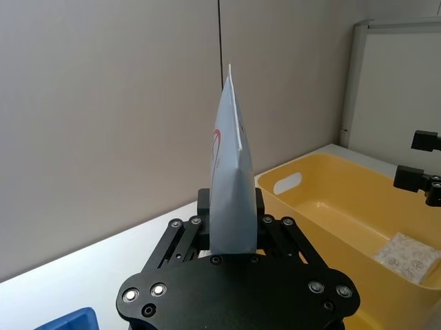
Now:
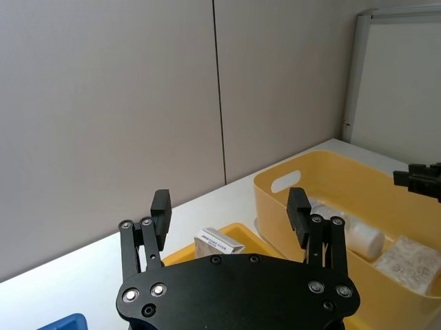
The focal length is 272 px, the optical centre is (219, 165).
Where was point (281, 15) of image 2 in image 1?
[282, 24]
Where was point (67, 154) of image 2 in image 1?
[78, 153]
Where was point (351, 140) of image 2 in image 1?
[348, 145]
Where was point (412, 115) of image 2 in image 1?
[407, 121]
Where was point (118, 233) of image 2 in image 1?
[123, 232]
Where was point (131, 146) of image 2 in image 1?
[138, 146]
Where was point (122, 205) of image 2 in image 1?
[128, 204]
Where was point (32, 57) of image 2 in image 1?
[49, 59]
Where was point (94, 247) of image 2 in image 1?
[99, 246]
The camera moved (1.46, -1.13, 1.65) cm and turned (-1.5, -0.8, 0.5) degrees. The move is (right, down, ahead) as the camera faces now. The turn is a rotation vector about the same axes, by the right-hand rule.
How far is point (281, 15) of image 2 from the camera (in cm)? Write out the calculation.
Same point in image 1: (282, 24)
Lens distortion: small
Corrected for the turn = (282, 24) rotated by (1.5, 0.8, -0.5) degrees = (286, 14)
Parallax in x = 286 - 281 = 5 px, too small to triangulate
Depth by eye ≈ 57.1 cm
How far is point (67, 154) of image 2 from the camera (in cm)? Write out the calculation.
Same point in image 1: (78, 153)
Lens distortion: small
Corrected for the turn = (78, 153) rotated by (1.5, 0.8, -0.5) degrees = (82, 147)
Parallax in x = 82 - 67 = 15 px
Pixels from centre = 82 - 219 = -137 px
Depth = (focal length · move right - pixels from centre · move ahead) / parallax = (272 · 1.46 - (-137) · 1.65) / 15 = (397.12 - (-226.05)) / 15 = 623.17 / 15 = 41.5 cm
